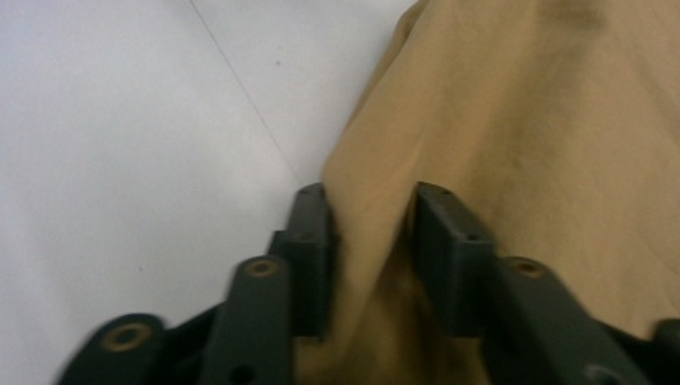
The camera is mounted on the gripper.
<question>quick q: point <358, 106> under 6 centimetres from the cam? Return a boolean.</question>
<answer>false</answer>
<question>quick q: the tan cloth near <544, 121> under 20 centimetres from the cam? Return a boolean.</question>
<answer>true</answer>
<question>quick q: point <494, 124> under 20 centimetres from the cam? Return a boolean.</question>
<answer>true</answer>
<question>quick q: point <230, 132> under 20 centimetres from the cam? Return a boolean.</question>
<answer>true</answer>
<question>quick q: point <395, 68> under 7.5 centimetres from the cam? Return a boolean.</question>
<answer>false</answer>
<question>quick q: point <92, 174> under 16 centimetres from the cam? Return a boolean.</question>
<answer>true</answer>
